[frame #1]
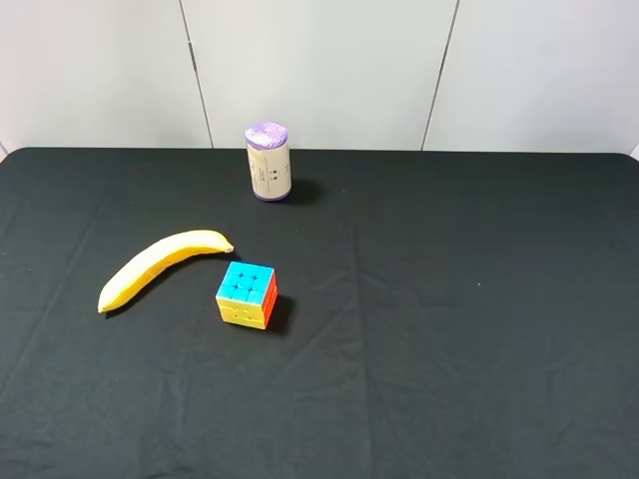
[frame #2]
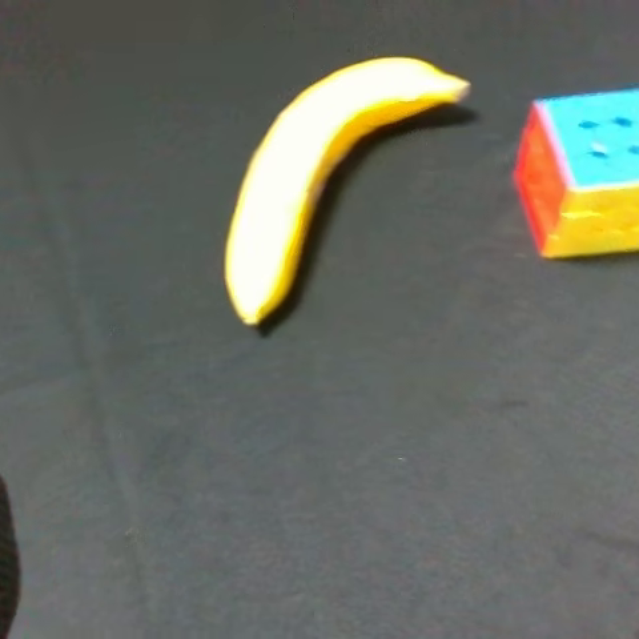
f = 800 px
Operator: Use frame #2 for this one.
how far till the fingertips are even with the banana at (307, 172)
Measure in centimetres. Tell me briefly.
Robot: About 30 centimetres.
